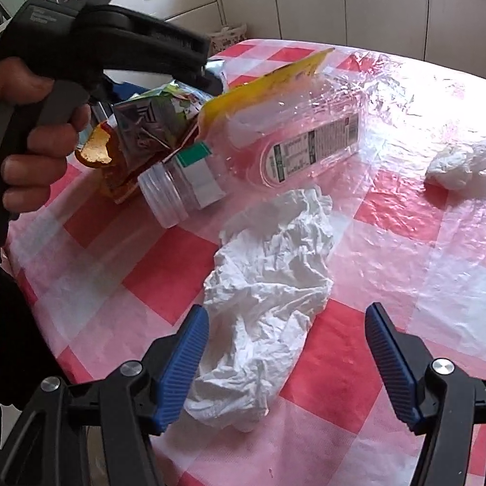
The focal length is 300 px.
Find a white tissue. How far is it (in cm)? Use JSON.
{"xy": [267, 288], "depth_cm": 13.5}
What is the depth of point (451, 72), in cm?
31.2
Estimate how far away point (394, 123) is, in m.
0.245
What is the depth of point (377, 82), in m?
0.298
